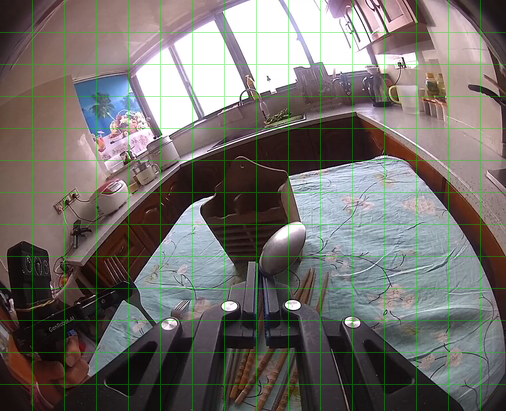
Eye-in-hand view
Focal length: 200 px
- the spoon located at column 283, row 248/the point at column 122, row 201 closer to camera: the spoon located at column 283, row 248
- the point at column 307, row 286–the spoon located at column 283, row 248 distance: 8.1 inches
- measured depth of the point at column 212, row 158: 56.1 inches
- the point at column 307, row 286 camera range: 11.0 inches
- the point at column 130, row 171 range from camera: 62.2 inches
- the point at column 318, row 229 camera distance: 14.9 inches
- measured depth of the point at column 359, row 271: 10.4 inches
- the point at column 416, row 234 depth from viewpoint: 10.2 inches
